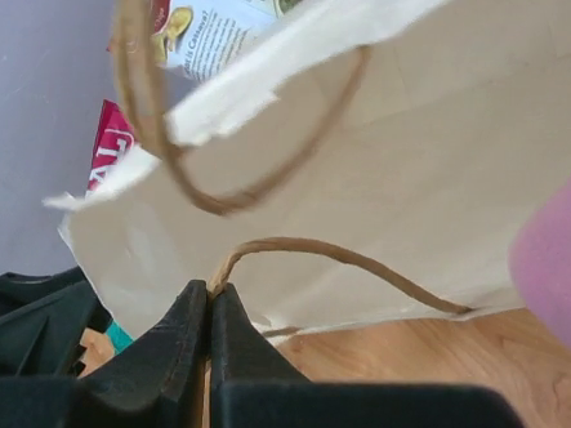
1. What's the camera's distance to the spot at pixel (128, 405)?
4.0 centimeters, roughly.
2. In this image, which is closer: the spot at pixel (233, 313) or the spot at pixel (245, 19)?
The spot at pixel (233, 313) is the nearer one.
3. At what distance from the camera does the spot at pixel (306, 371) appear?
It's roughly 45.5 centimeters from the lens.
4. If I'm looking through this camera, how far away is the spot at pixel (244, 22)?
Close to 46.9 centimeters.
